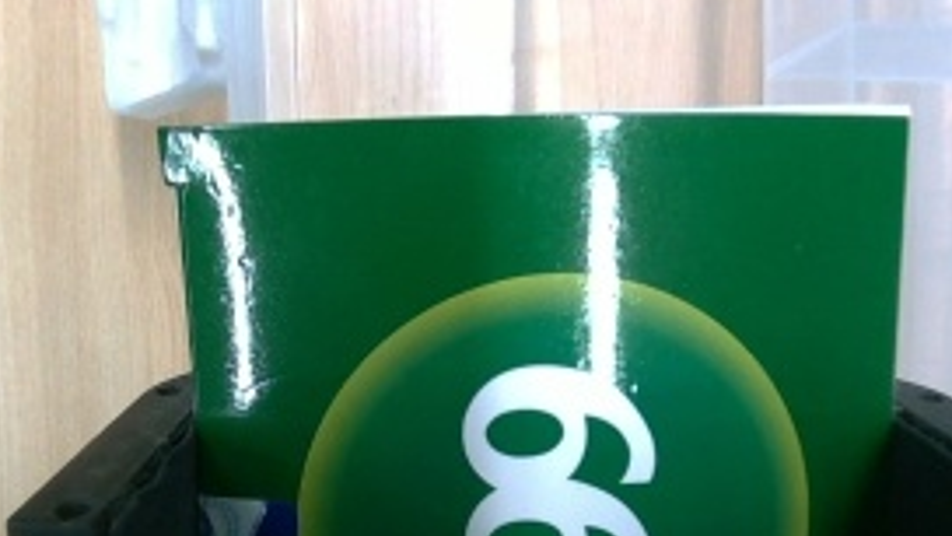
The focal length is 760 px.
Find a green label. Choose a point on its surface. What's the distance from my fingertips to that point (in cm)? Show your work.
Where the fingertips would meet: pixel (527, 419), depth ≈ 11.2 cm
Green label: pixel (554, 492), depth ≈ 8.0 cm
Forward = object depth − fingertip depth = 8.0 − 11.2 = -3.2 cm
Right of the fingertips ≈ 0.0 cm
Down from the fingertips ≈ 0.5 cm
Distance = √(forward² + right² + down²) = √((-3.2)² + 0.0² + 0.5²) = 3.2 cm
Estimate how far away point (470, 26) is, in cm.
26.2
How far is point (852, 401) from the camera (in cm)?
8.0
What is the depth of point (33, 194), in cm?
24.6
